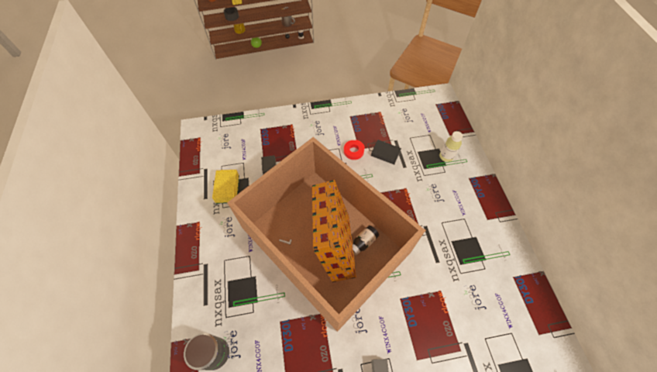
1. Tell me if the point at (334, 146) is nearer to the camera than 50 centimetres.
nope
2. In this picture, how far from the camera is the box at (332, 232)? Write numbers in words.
seventy-seven centimetres
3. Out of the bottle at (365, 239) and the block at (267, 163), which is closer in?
the bottle
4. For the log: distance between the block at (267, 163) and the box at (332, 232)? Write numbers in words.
forty-one centimetres
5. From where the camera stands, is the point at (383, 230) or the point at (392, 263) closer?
the point at (392, 263)
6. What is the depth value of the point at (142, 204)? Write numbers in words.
one hundred three centimetres
